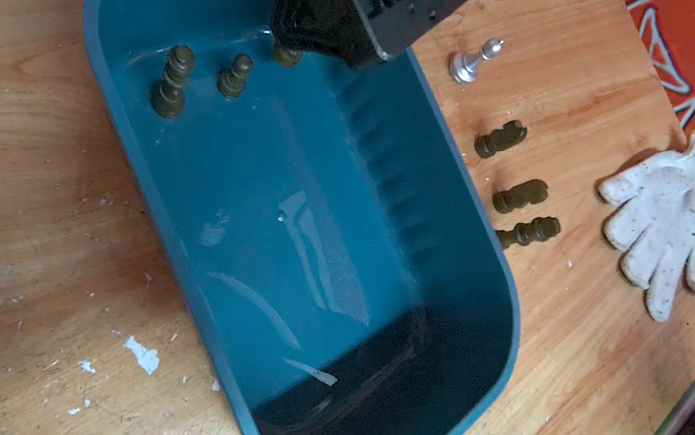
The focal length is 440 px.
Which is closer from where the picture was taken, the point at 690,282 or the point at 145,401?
the point at 145,401

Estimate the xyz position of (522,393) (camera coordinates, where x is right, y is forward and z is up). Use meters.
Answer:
(0.121, 0.332, -0.117)

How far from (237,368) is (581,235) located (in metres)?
0.325

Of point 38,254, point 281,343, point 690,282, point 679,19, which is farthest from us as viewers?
point 679,19

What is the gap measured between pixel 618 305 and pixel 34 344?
0.444 meters

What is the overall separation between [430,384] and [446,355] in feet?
0.073

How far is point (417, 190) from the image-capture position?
274mm

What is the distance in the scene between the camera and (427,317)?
0.288m

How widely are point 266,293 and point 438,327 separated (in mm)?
111

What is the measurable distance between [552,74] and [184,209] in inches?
14.91

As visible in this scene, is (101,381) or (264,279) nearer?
(101,381)

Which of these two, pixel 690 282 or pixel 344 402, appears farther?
pixel 690 282

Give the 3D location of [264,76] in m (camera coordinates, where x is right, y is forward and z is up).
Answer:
(-0.053, 0.270, 0.082)

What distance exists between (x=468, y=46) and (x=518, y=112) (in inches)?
2.75

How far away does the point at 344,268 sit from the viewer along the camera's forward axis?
27.1cm

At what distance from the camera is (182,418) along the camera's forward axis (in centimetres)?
20.3

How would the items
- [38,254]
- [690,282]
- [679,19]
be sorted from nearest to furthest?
1. [38,254]
2. [690,282]
3. [679,19]

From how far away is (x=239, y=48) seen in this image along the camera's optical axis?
26.5 centimetres

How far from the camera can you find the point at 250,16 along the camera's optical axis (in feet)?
0.859

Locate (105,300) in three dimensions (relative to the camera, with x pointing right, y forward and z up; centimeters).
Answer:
(-11.7, 19.5, -3.7)

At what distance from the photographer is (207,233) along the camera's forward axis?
228 millimetres

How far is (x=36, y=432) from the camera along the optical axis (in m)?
0.169

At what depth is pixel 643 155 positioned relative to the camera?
0.508 m
